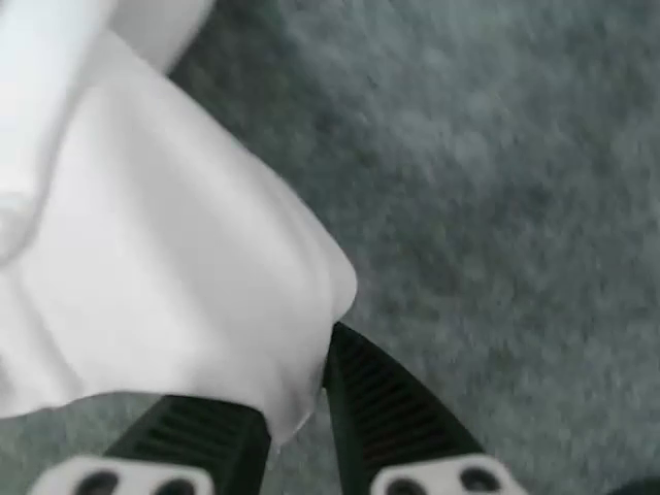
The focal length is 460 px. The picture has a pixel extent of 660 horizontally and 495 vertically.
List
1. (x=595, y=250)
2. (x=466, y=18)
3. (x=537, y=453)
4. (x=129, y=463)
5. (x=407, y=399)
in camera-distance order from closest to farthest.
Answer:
(x=129, y=463), (x=407, y=399), (x=466, y=18), (x=595, y=250), (x=537, y=453)

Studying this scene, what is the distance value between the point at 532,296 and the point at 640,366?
65 mm

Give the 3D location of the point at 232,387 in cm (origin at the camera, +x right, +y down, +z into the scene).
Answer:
(-2.3, 3.1, 10.2)

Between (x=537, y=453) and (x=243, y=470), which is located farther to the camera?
(x=537, y=453)

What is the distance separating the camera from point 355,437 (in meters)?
0.088

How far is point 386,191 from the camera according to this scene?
0.168 metres

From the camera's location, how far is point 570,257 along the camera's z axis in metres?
0.184

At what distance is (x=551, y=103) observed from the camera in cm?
16.6

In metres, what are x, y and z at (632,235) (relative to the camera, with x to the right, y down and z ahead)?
(0.116, -0.005, 0.184)

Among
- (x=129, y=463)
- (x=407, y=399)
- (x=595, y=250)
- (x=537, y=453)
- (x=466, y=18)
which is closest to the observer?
(x=129, y=463)

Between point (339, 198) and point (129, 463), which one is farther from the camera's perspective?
point (339, 198)

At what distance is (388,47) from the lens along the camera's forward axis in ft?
0.505

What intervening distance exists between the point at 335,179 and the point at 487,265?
68mm

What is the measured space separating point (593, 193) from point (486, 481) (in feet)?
0.453

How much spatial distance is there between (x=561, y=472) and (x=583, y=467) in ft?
0.035

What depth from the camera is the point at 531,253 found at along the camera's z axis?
18.1 centimetres

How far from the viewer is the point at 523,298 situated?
186 millimetres

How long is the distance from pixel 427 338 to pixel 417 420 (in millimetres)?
98

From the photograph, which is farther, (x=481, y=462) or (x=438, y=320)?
(x=438, y=320)

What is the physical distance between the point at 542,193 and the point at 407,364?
0.084 metres

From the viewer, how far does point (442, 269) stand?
0.179 m

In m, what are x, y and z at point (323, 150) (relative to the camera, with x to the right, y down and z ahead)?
(-0.006, -0.034, 0.161)

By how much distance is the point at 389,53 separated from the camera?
0.507ft
